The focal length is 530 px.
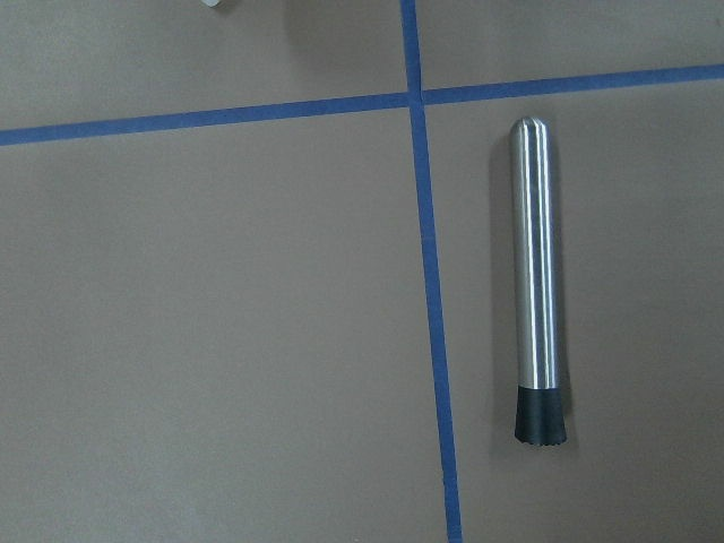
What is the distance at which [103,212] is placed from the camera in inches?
13.93

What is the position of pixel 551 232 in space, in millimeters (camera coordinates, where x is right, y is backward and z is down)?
(122, -341, -27)

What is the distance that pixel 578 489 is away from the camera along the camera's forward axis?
363mm

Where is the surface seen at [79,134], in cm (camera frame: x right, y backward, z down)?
(-18.9, -35.1, -9.4)

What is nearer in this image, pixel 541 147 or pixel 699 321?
pixel 541 147

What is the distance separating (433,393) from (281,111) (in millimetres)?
216

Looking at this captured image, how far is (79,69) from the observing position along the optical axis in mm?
349

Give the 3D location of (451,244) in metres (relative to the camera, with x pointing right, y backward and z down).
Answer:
(0.060, -0.355, -0.020)

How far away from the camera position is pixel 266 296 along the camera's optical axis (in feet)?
1.170

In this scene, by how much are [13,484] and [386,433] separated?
0.262 meters

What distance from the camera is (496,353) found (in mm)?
358

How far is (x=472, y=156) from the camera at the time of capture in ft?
1.155

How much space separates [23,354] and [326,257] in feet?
0.715

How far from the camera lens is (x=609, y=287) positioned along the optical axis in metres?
0.356

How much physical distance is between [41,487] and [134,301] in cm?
14.6

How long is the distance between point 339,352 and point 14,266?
0.749 feet

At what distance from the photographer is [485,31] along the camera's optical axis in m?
0.348

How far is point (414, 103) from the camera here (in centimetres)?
35.0

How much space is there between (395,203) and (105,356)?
0.223 meters
